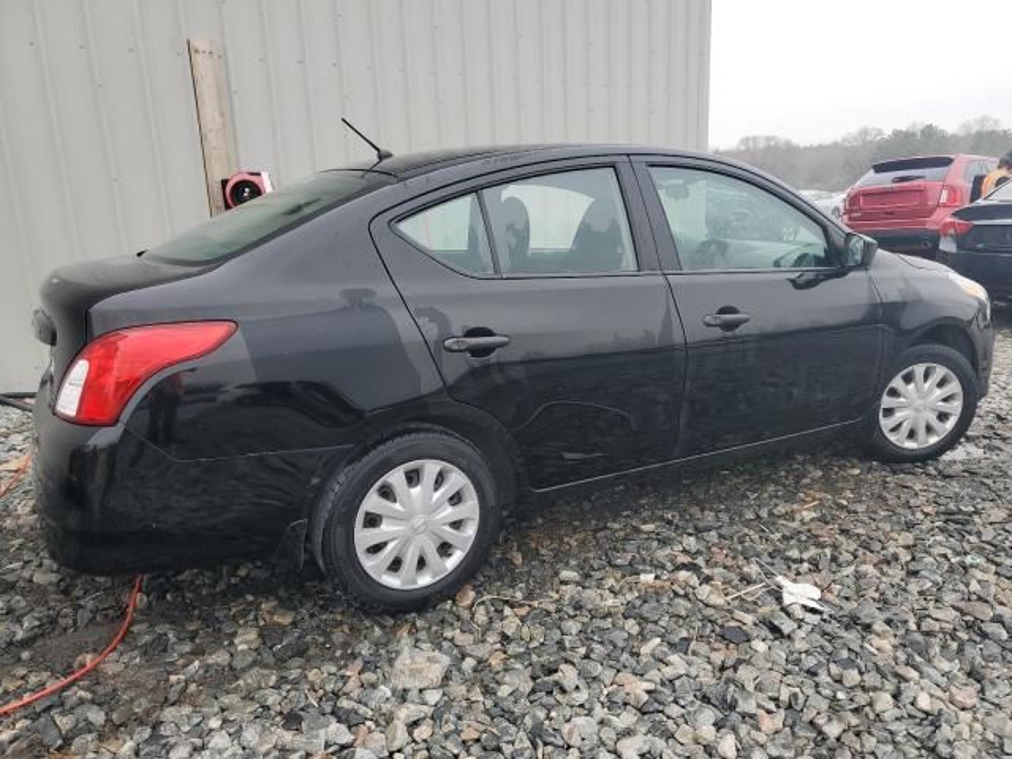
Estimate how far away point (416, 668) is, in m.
2.219
